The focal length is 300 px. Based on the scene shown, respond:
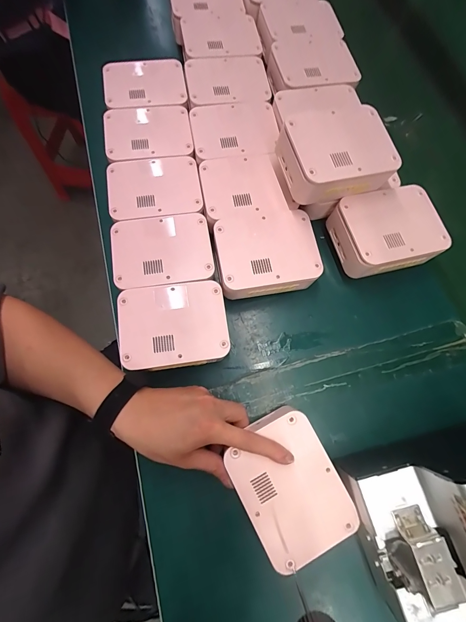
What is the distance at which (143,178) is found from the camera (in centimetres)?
41.2

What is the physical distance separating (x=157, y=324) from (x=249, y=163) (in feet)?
0.850

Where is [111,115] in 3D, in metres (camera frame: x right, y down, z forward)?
(-0.184, -0.294, 0.437)

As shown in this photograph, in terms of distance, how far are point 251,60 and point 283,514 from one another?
24.58 inches

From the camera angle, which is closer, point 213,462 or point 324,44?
point 213,462

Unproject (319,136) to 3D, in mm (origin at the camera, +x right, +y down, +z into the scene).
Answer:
(100, -206, 350)

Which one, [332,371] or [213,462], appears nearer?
[213,462]

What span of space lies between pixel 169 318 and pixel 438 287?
36.9cm

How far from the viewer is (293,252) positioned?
0.381 m

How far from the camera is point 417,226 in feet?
1.255

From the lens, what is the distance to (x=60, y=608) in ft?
0.837

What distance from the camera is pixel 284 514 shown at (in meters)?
0.307

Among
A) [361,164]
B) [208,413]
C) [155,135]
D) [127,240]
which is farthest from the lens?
[155,135]

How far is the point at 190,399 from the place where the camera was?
31.8 centimetres

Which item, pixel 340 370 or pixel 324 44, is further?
pixel 324 44

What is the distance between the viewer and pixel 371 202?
15.18 inches

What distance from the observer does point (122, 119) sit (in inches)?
17.28

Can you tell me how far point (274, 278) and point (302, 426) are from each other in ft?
0.552

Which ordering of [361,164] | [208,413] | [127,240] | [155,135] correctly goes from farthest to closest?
[155,135] → [127,240] → [361,164] → [208,413]

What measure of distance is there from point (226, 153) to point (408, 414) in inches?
16.30

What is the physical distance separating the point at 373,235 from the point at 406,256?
4.6cm

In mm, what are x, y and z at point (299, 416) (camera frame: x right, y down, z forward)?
(69, 111, 325)

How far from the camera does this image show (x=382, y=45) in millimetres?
758
